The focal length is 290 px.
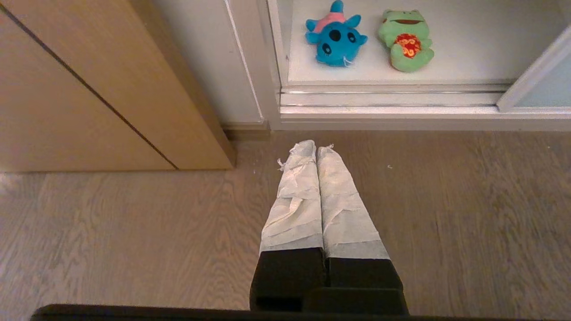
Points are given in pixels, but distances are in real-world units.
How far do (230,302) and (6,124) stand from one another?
24.15 inches

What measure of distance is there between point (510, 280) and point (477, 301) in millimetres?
94

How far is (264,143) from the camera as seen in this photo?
0.858 metres

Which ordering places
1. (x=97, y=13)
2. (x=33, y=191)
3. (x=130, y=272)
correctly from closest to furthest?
(x=97, y=13)
(x=130, y=272)
(x=33, y=191)

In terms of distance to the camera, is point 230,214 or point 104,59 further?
point 230,214

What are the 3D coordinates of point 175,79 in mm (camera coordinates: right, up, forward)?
(-177, 136, 463)

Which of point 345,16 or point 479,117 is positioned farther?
point 345,16

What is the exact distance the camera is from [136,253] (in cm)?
75.6

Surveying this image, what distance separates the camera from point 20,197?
0.859 metres

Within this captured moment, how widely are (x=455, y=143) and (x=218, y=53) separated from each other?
2.200 ft

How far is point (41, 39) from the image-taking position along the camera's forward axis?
0.390 m

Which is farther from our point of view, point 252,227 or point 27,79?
point 252,227

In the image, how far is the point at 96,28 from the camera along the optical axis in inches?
14.66

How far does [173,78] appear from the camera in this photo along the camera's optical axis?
460 mm

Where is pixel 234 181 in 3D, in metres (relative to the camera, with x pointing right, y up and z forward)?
(-0.144, -0.049, 0.815)

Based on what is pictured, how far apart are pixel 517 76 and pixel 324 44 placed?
0.529 metres

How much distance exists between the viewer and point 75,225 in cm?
80.5

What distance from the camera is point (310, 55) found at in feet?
2.839

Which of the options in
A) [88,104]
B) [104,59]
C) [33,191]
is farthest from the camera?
[33,191]

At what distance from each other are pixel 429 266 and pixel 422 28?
0.620 m

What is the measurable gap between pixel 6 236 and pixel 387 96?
3.746 ft

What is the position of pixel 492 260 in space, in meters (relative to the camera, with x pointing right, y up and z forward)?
(0.486, -0.226, 0.671)

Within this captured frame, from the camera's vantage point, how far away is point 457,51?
0.821 metres
